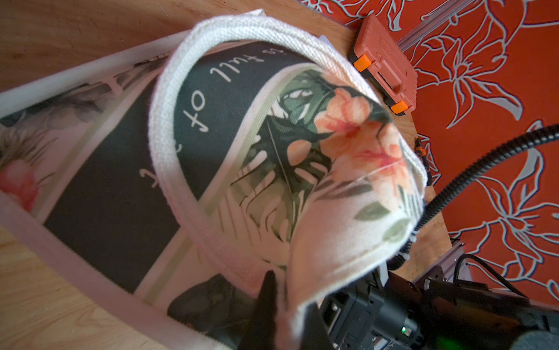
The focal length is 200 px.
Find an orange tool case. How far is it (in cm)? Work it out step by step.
Location: (377, 57)
Edge pixels: (357, 33), (415, 100)
Size in the image = sqrt((415 - 357)^2 + (100 - 33)^2) = 89 px
Physical size: about 26.7 cm
Distance from the camera = focal length * physical size / size in the image = 200 * 26.7 / 89 = 60.0 cm
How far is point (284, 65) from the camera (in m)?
0.150
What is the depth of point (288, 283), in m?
0.077
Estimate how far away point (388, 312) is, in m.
0.179
